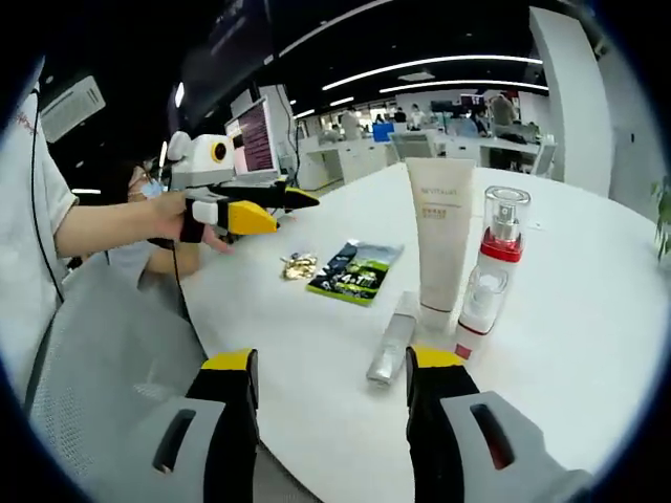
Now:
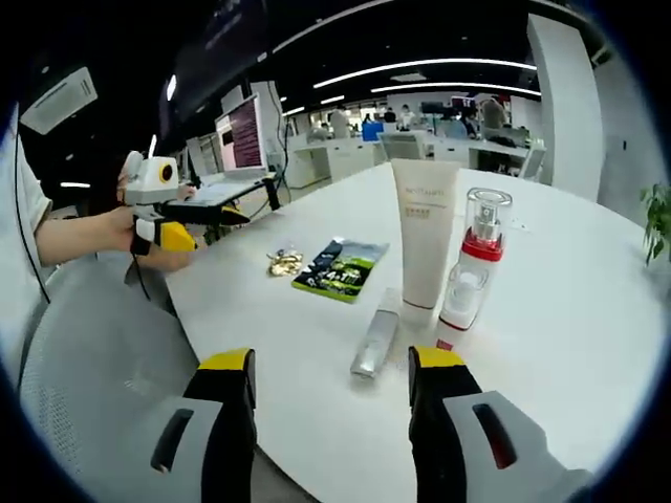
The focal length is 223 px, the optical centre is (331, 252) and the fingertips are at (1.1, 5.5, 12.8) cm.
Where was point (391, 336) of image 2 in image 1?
[408, 340]
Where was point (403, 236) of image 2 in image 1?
[419, 237]
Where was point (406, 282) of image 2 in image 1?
[423, 285]
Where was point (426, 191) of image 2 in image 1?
[442, 190]
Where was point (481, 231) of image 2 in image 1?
[500, 231]
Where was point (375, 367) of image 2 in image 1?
[392, 373]
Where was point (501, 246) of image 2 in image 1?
[520, 247]
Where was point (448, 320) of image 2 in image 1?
[467, 324]
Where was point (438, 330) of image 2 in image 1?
[457, 335]
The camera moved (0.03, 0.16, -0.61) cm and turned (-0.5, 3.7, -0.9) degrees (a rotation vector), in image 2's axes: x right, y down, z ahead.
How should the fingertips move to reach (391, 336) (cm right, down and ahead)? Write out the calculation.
Same point in image 1: (408, 340)
Lens distortion: small
Corrected for the turn = (408, 340) rotated by (0.5, -3.7, 0.9) degrees = (391, 337)
Disparity in y = 337 − 336 = 1 px, too small to triangulate
Depth ≈ 21.8 cm
Right of the camera ≈ 6.4 cm
Down from the camera ≈ 8.8 cm
Offset = (right, down, depth) − fingertips = (6.4, 8.8, 21.8) − (1.1, 5.5, 12.8) = (5.3, 3.3, 9.0) cm
Would the fingertips close on that exact spot? no
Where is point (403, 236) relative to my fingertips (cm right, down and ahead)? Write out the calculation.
Same point in image 1: (419, 237)
Lens distortion: small
Corrected for the turn = (419, 237) rotated by (0.5, -3.7, 0.9) degrees = (403, 237)
Disparity in y = 237 − 236 = 1 px, too small to triangulate
Depth ≈ 21.0 cm
Right of the camera ≈ 7.0 cm
Down from the camera ≈ -1.6 cm
Offset = (right, down, depth) − fingertips = (7.0, -1.6, 21.0) − (1.1, 5.5, 12.8) = (5.9, -7.1, 8.2) cm
Would the fingertips close on that exact spot? no
